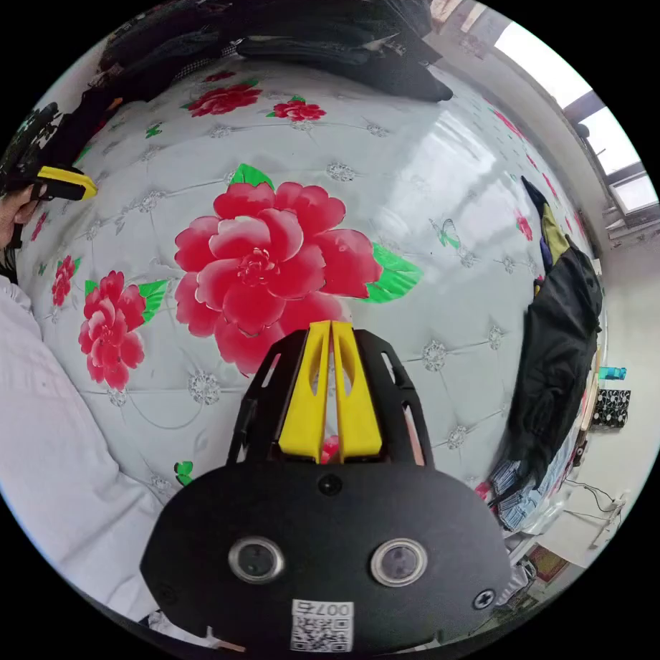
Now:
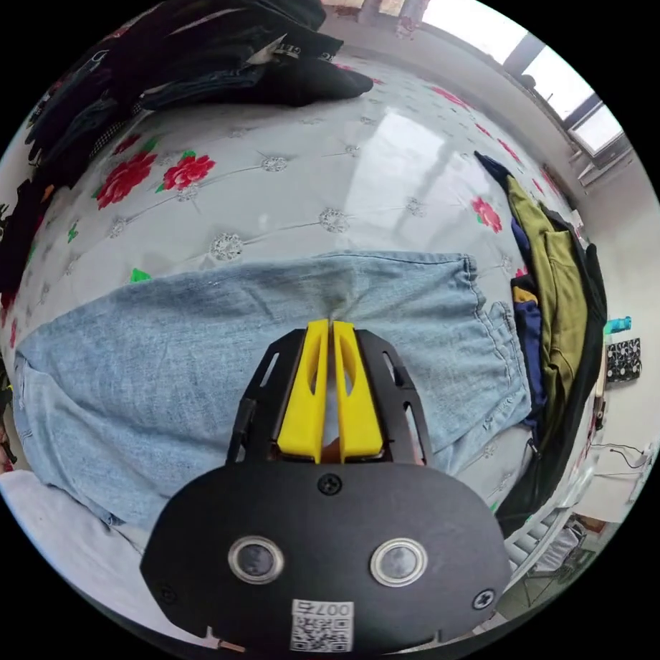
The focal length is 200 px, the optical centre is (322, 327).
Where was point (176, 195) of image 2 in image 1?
[290, 124]
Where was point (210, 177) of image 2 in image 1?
[323, 121]
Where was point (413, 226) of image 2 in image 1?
[472, 210]
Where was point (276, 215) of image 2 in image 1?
[381, 166]
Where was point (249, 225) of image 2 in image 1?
[359, 164]
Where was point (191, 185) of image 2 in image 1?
[305, 121]
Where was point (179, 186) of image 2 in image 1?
[292, 118]
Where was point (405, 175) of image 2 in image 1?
[469, 175]
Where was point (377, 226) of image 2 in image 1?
[449, 201]
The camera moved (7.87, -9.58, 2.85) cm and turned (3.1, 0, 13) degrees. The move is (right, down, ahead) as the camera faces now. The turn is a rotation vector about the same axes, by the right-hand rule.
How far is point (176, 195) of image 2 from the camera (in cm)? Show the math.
In image 1: (290, 124)
Lens distortion: too large to triangulate
Depth ≈ 18.5 cm
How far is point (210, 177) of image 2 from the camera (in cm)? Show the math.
In image 1: (323, 121)
Lens distortion: too large to triangulate
Depth ≈ 19.4 cm
